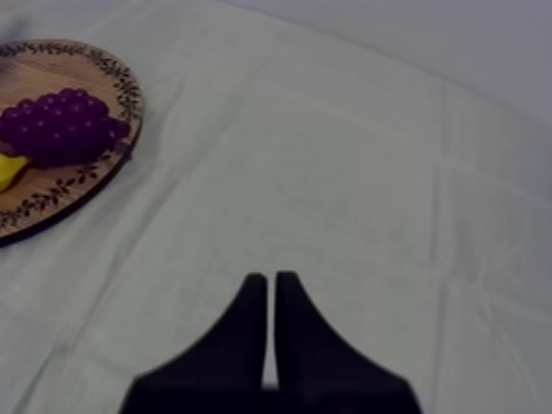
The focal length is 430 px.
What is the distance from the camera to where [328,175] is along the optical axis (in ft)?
1.31

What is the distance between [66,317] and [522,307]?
372mm

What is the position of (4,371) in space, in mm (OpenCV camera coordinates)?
(-175, 105, 221)

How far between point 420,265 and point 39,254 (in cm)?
30.6

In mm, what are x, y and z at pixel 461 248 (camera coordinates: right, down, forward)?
(170, 38, 368)

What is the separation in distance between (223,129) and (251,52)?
0.16 metres

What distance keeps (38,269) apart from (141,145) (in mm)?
155

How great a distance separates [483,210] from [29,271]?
42.1 centimetres

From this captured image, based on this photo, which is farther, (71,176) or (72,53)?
(72,53)

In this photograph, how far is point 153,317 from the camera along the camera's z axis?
0.27 metres

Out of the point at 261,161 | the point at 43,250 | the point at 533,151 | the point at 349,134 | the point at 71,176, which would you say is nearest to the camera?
the point at 43,250

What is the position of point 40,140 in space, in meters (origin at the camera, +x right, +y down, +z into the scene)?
(-0.190, -0.054, 0.305)

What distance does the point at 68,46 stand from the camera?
0.46 meters

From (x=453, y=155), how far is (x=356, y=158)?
0.424ft

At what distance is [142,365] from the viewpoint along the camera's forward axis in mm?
250

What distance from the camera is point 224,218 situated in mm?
342

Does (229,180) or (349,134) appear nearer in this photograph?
(229,180)

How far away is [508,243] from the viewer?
0.39m

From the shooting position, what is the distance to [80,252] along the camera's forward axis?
0.29m

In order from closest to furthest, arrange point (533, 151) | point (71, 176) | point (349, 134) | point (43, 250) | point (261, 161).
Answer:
point (43, 250) < point (71, 176) < point (261, 161) < point (349, 134) < point (533, 151)

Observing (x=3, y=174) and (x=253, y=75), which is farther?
(x=253, y=75)

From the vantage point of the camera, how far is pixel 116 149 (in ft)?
1.18

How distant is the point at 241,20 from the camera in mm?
573
